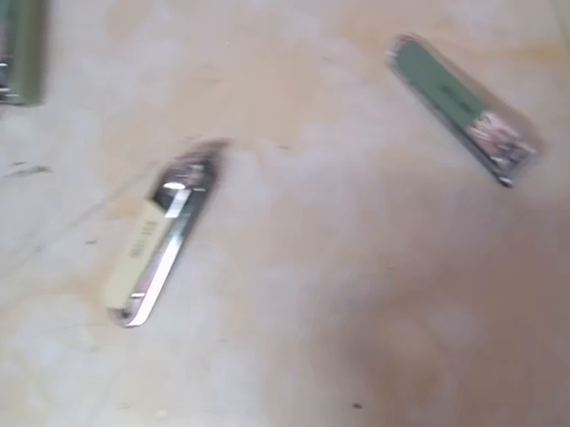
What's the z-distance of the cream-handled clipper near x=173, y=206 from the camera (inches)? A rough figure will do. It's 6 in away.
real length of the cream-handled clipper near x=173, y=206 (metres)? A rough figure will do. Approximately 0.06 m.
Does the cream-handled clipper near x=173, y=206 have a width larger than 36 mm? No
